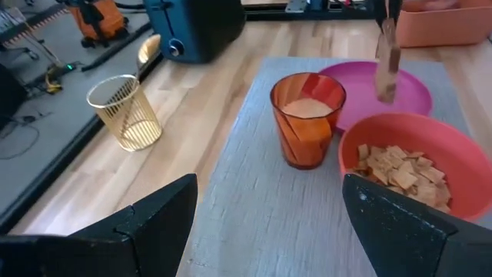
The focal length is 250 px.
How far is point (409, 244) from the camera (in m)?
0.068
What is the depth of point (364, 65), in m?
0.476
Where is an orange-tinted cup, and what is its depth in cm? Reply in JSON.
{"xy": [304, 133], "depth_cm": 29.1}
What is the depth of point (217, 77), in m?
0.552
